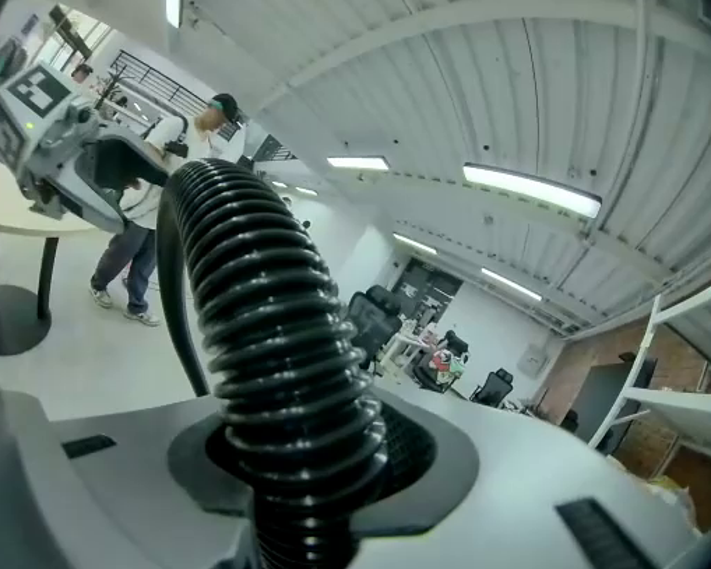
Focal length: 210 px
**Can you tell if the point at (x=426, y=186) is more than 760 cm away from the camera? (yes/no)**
No.

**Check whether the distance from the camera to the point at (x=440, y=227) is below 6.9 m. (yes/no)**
Yes.

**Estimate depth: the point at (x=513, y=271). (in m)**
3.771 m.

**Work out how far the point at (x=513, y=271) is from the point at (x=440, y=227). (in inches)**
67.0 in.

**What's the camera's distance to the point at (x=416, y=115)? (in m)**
1.923 m.

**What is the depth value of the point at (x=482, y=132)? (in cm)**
167.0 cm.

